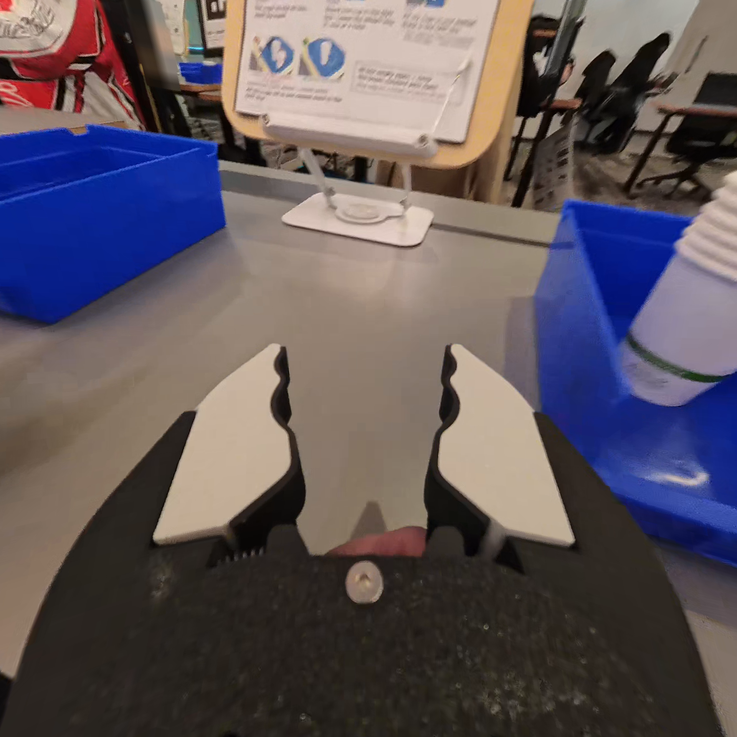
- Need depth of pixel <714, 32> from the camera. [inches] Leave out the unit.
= 154.2
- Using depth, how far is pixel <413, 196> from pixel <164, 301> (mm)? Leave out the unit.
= 501
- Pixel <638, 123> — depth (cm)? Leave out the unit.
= 456.1
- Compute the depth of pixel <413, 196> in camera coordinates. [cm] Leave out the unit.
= 61.5
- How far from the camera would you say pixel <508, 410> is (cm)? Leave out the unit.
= 9.0
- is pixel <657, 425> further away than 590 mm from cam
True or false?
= false
